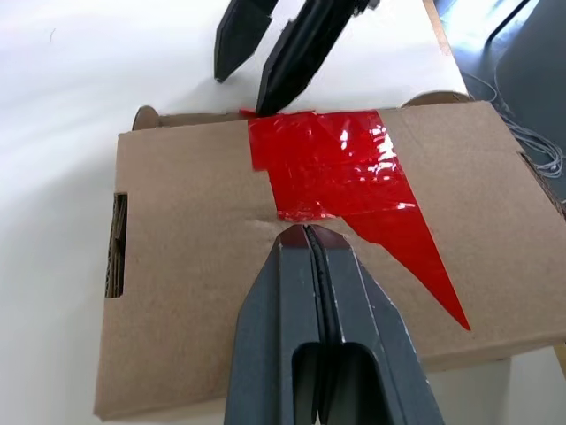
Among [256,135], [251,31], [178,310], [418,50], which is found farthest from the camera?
[418,50]

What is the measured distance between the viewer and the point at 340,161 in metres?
0.127

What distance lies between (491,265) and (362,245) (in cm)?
4.0

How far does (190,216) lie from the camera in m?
0.112

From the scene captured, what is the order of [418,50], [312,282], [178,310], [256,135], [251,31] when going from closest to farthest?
[312,282]
[178,310]
[256,135]
[251,31]
[418,50]

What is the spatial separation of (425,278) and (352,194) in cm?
3.6

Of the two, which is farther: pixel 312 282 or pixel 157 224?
pixel 157 224

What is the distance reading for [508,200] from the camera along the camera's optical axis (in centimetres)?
12.0

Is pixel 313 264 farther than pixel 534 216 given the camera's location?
No

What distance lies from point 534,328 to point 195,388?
92mm

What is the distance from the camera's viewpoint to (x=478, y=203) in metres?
0.119

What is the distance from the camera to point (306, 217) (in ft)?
0.373

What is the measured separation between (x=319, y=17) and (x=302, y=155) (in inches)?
2.77

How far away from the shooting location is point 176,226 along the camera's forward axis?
0.360 ft

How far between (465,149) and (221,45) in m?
0.139

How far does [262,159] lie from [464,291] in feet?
0.256

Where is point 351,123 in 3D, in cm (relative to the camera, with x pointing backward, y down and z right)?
(-13.7, -3.6, 2.7)

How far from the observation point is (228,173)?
12.2 cm

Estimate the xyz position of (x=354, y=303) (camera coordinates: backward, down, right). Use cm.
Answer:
(-6.3, 1.6, 1.3)

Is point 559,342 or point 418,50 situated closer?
point 559,342

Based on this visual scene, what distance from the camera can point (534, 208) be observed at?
118 mm

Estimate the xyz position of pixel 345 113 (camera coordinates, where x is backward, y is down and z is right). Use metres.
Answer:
(-0.140, -0.040, 0.025)

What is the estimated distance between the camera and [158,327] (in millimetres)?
92
